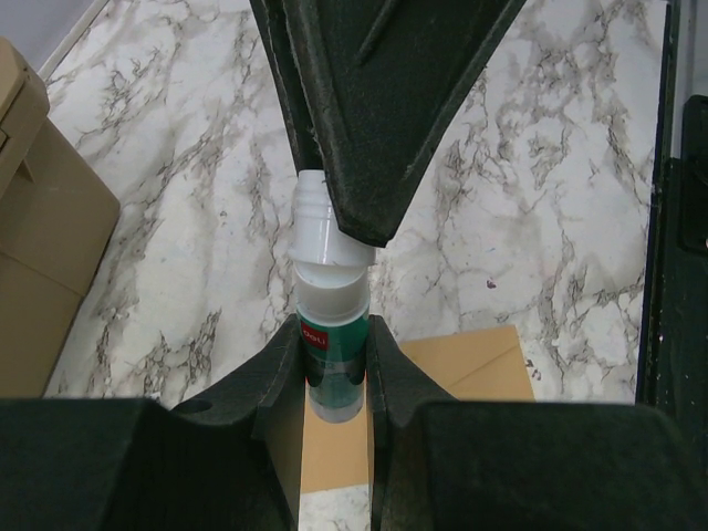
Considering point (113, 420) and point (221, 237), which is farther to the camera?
point (221, 237)

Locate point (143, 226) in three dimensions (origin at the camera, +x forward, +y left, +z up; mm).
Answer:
(444, 221, 46)

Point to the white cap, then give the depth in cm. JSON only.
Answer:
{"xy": [328, 235], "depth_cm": 9.5}

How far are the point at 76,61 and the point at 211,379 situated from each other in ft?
1.471

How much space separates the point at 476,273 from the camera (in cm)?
41.8

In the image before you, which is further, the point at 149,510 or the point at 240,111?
the point at 240,111

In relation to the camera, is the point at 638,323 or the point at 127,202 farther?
the point at 127,202

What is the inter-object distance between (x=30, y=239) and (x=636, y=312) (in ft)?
1.710

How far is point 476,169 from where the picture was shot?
0.463 m

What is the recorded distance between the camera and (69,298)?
388 millimetres

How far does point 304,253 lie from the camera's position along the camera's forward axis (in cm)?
9.7

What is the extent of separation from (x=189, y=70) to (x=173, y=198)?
0.599ft

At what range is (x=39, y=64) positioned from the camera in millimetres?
536

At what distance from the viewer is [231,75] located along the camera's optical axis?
52.1 cm

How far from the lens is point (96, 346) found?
39.7 cm

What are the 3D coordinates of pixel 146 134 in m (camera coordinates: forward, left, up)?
(0.489, 0.240, 0.155)

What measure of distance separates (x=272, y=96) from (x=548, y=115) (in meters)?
0.318

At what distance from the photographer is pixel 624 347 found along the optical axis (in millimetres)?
388
